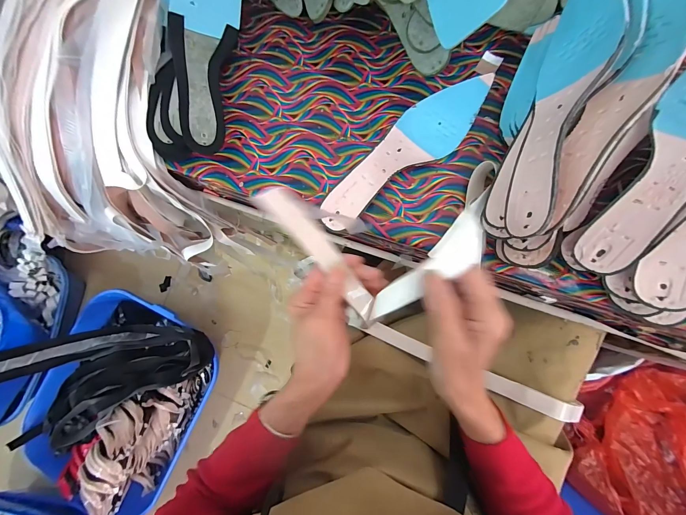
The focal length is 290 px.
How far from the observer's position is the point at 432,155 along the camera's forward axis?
35.5cm

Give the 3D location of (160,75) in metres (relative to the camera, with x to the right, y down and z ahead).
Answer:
(-0.224, -0.223, 0.355)

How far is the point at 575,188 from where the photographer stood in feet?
0.816

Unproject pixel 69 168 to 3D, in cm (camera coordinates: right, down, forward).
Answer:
(-36.9, -12.0, 39.0)

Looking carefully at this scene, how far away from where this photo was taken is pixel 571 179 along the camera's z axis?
256 millimetres

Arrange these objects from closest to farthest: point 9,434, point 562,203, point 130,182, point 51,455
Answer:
point 562,203 < point 130,182 < point 51,455 < point 9,434

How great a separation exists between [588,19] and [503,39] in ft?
0.457

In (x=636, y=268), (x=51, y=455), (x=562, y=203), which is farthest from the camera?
(x=51, y=455)

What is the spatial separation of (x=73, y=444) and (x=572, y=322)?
1.380m

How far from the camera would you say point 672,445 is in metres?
0.671

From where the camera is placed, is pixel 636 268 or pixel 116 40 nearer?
pixel 636 268

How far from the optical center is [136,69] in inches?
13.85

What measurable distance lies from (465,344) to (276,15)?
503 mm

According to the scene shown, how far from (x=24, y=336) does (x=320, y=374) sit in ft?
3.606

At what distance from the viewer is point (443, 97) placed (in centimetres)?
34.8

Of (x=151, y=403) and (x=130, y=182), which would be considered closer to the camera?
(x=130, y=182)

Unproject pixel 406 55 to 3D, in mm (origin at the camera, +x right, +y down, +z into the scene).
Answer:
(85, -268, 385)

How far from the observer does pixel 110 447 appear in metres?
0.821

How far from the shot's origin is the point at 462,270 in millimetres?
240

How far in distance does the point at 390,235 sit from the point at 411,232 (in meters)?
0.024

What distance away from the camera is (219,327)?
110.9 cm

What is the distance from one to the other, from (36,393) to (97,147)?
43.86 inches

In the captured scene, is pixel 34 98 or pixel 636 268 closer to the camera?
pixel 636 268
